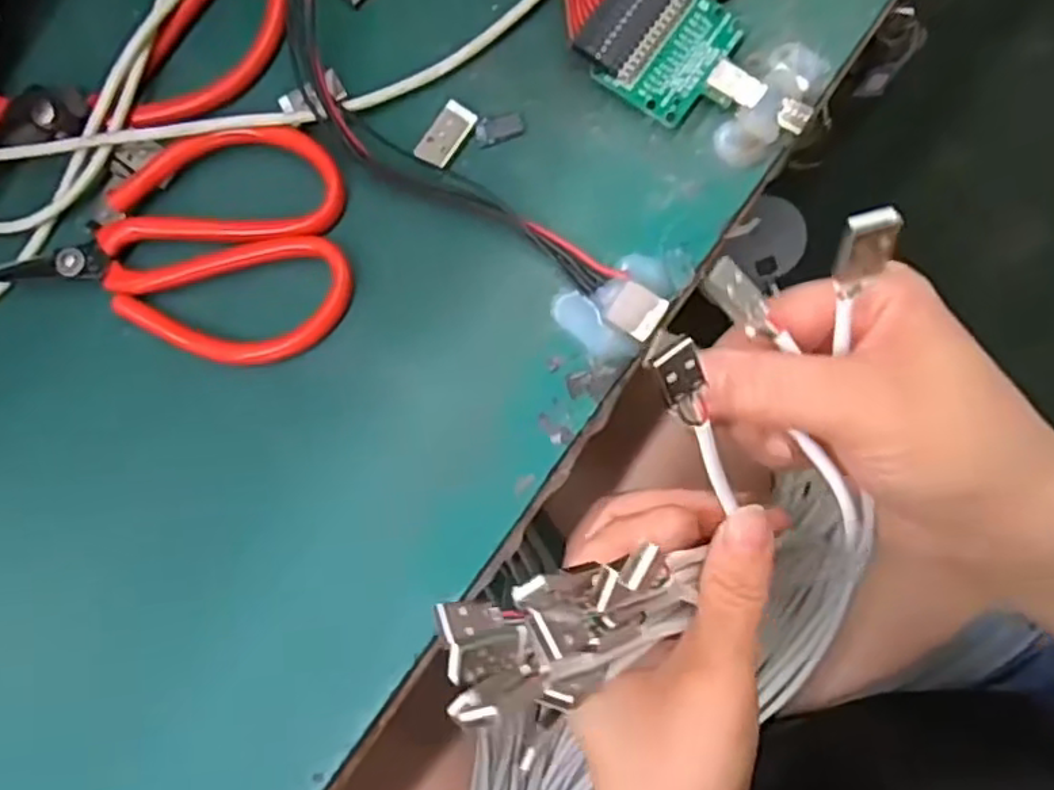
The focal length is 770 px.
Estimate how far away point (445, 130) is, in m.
0.24
